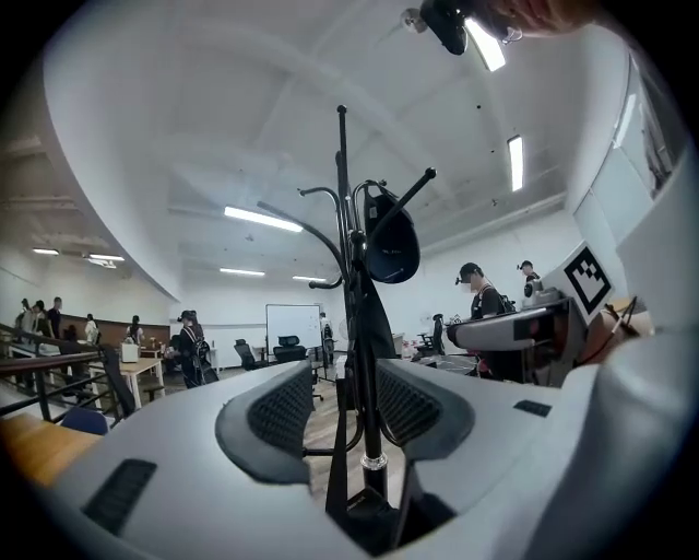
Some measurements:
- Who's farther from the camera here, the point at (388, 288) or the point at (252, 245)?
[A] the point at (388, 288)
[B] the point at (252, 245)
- [A]
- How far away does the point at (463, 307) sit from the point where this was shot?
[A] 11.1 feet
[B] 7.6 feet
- [A]
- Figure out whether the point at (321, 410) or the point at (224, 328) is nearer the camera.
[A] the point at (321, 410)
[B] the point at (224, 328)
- [A]
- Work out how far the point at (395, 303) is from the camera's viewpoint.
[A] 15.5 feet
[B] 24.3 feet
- [A]
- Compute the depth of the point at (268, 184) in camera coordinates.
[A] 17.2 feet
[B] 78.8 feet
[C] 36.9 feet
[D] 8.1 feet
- [D]
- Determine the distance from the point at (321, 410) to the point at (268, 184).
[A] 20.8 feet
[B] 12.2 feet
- [B]
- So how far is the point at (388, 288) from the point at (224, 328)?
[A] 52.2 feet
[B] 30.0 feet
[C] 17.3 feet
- [C]
